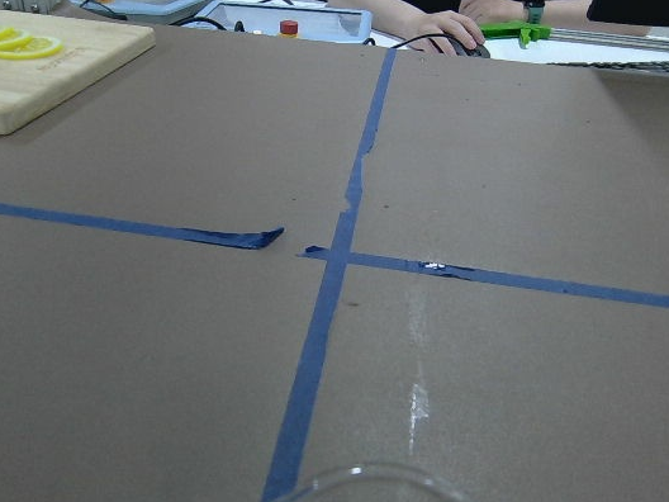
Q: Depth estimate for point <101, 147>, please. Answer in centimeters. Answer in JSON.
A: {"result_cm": 39}
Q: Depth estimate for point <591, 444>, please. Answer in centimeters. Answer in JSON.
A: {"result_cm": 22}
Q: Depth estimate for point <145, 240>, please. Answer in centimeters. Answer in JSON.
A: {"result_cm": 30}
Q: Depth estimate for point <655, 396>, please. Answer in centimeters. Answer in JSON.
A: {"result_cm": 24}
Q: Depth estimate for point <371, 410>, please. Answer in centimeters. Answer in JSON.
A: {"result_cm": 22}
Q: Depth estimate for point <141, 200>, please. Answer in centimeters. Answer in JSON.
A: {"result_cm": 34}
